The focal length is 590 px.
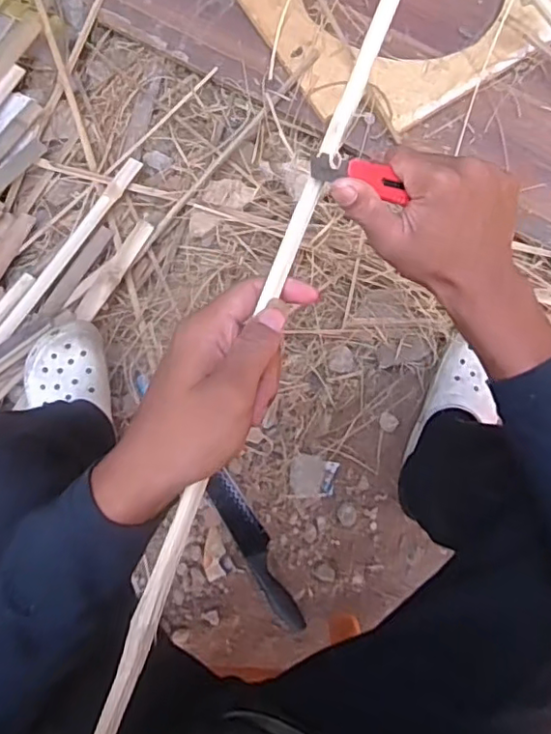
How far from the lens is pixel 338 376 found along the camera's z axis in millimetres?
867

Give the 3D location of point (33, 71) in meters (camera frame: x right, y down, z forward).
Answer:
(-0.385, -0.467, 0.848)

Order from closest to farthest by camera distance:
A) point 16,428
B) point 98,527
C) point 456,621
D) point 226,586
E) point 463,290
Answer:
1. point 98,527
2. point 463,290
3. point 16,428
4. point 456,621
5. point 226,586

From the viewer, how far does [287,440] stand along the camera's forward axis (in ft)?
2.812

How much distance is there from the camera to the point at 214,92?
0.835 meters

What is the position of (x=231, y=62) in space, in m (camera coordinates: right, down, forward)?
(-0.067, -0.465, 0.817)

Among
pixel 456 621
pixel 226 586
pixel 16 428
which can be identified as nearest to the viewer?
pixel 16 428

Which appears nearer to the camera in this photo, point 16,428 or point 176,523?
point 176,523

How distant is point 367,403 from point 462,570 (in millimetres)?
384

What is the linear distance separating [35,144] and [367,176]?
0.674m

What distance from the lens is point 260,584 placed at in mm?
861

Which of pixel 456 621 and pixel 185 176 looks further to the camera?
pixel 185 176

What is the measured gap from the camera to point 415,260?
359 mm

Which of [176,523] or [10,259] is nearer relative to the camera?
[176,523]

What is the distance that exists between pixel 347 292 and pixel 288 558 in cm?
37.3

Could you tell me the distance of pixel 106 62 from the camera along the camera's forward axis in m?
0.849

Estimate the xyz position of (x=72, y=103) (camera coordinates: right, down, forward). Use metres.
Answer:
(-0.310, -0.402, 0.828)

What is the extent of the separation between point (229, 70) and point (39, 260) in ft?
1.312

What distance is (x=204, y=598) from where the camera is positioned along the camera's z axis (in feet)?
2.816

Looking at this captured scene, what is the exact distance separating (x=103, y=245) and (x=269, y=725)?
59.8 centimetres

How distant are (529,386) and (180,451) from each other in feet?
0.720

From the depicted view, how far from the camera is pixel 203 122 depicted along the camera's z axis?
2.761 feet

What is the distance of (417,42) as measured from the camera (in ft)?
2.646
